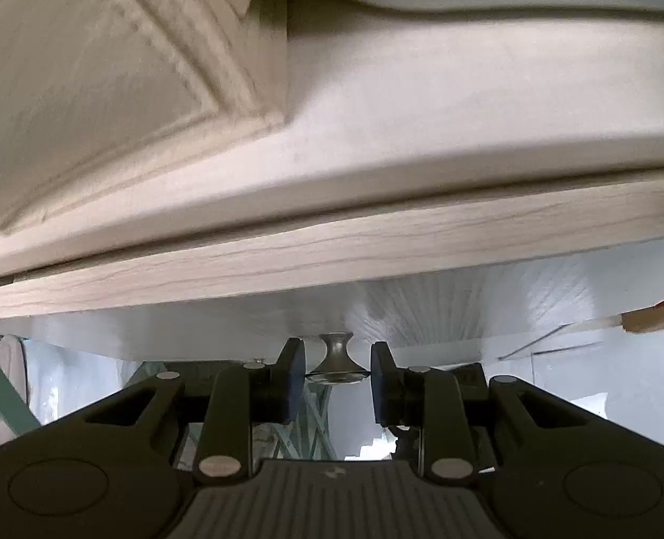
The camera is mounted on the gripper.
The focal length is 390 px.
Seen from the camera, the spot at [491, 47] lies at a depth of eight centimetres.
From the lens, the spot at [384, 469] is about six centimetres away.
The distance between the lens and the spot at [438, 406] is eight centimetres.
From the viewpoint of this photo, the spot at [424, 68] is eight centimetres away.
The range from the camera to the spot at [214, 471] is six centimetres.
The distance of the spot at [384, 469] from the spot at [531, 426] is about three centimetres.
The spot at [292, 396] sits ten centimetres from the camera.
